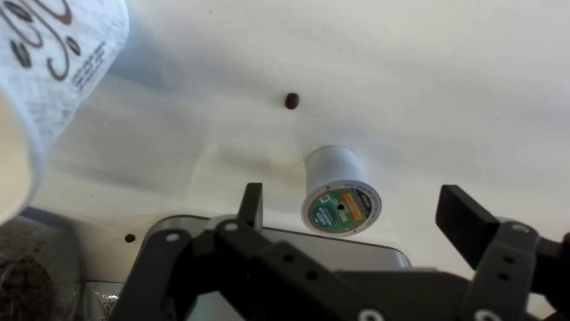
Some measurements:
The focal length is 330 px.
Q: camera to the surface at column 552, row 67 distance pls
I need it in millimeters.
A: 196 mm
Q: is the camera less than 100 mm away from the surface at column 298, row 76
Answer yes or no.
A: no
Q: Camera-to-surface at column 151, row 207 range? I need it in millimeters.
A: 255 mm
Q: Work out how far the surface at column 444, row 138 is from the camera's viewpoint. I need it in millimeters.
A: 225 mm
